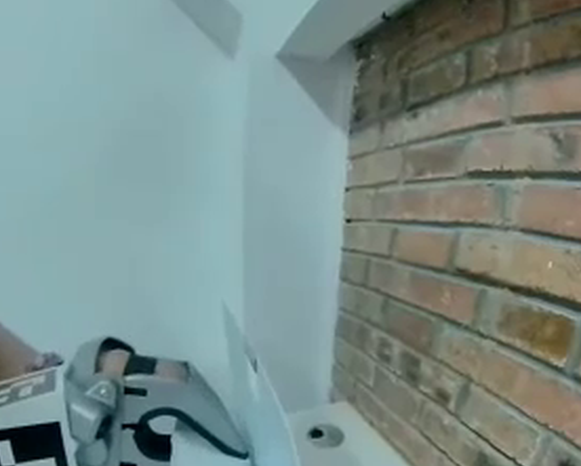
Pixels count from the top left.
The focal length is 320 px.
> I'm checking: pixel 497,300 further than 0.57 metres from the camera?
No
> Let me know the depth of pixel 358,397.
0.528 metres
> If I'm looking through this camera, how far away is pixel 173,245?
0.580 metres
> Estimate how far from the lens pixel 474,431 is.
0.285 metres
